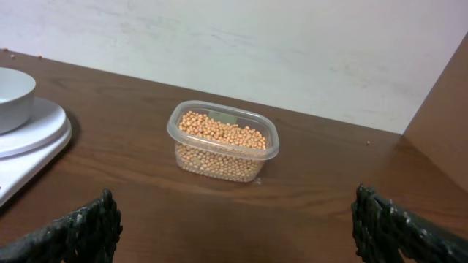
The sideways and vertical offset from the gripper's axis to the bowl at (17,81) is 27.8 cm to the left and 0.3 cm up.
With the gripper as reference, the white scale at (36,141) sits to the left.
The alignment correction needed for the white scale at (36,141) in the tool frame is 23.3 cm to the left and 5.7 cm down.
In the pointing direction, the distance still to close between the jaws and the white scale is 17.5 cm.
